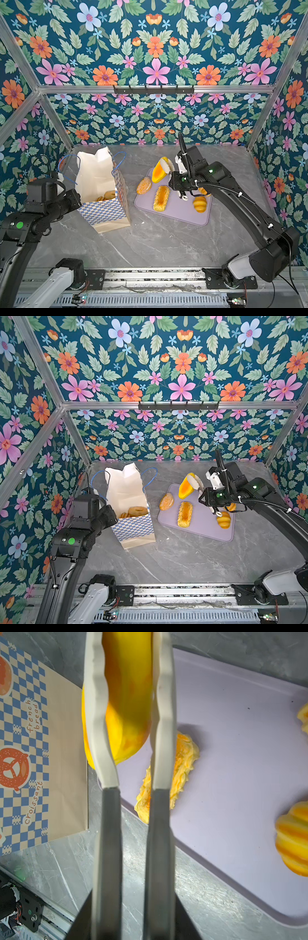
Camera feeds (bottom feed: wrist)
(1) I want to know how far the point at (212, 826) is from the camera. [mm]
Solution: approximately 309mm
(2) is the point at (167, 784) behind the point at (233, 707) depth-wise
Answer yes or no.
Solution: no
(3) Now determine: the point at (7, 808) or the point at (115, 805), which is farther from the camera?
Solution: the point at (7, 808)
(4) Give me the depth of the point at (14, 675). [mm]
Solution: approximately 248mm
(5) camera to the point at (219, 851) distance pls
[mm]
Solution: approximately 306mm
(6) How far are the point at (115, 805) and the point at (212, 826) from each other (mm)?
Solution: approximately 263mm
